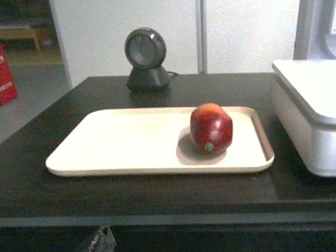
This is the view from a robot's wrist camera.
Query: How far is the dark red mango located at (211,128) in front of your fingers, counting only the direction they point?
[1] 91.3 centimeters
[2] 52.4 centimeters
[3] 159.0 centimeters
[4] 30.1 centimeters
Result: 4
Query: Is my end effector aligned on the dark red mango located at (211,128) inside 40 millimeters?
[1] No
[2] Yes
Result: 1
